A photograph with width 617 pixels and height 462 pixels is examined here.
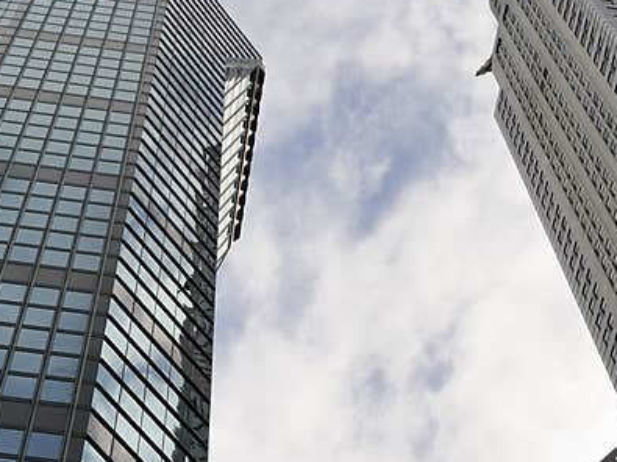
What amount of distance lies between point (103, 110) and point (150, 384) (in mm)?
24356

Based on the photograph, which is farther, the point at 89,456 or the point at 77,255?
the point at 77,255

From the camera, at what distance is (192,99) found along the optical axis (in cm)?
7569

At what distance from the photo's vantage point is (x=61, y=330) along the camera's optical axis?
44.0 m

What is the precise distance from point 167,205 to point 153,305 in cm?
1009

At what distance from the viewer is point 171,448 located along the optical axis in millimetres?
42873

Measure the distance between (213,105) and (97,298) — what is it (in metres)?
34.9

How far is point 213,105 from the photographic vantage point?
79395mm

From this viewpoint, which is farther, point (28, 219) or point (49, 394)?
point (28, 219)

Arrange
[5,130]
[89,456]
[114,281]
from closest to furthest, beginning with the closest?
[89,456] → [114,281] → [5,130]

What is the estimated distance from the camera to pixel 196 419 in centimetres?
4663

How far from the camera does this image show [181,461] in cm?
4313

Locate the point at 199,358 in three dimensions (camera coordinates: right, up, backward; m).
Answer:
(-4.84, -5.62, -50.96)

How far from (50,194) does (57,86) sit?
14.2 metres

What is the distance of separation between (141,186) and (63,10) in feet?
91.2

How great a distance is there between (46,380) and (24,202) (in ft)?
48.4

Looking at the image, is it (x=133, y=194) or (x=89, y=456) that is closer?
(x=89, y=456)

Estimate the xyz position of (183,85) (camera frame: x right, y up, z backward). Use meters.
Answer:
(-8.13, 9.44, -75.79)

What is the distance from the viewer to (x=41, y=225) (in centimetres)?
5162

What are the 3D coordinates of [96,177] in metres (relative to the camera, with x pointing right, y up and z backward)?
(-10.39, 2.62, -56.78)

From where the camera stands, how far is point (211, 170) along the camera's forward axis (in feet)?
233

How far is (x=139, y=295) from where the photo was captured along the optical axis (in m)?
49.3

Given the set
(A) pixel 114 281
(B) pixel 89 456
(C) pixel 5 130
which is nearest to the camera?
(B) pixel 89 456
